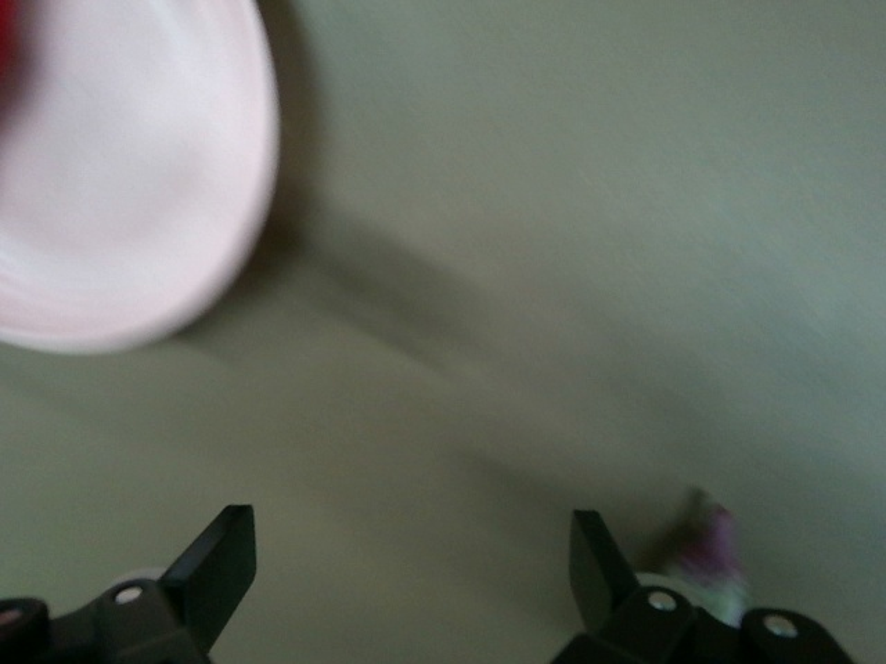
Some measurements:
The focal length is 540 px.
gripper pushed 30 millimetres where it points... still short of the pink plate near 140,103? Yes.
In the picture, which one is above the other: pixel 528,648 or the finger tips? The finger tips.
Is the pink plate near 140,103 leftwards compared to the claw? Yes.
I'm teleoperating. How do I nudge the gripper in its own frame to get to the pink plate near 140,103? 108 millimetres to the left, 148 millimetres up and 53 millimetres forward.
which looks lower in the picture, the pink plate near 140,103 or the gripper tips The gripper tips.
